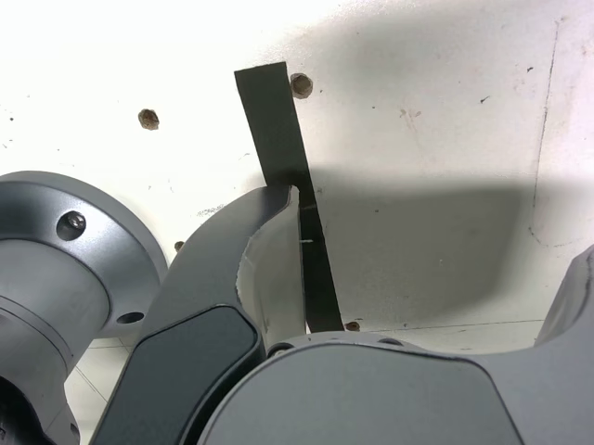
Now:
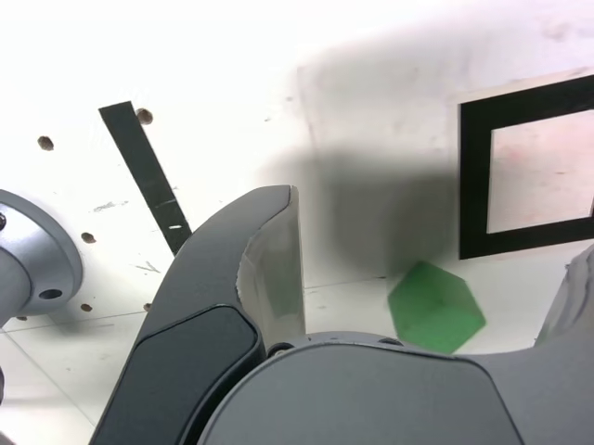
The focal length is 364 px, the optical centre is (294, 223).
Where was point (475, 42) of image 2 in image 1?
out of view
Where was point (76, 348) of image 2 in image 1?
hidden
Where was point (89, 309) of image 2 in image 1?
hidden
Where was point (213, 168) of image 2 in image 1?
[380, 165]
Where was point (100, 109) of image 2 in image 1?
[237, 73]
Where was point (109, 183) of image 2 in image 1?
[228, 178]
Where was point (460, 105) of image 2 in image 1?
out of view
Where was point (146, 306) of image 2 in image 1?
hidden
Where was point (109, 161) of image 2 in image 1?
[234, 149]
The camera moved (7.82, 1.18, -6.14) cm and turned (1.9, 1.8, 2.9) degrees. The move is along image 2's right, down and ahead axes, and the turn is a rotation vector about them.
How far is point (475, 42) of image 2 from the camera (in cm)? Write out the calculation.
Match in image 1: out of view, so can't triangulate
Estimated depth ~ 17.5 cm
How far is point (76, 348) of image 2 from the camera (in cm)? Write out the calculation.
Match in image 1: hidden, so can't triangulate
Estimated depth ~ 30.7 cm
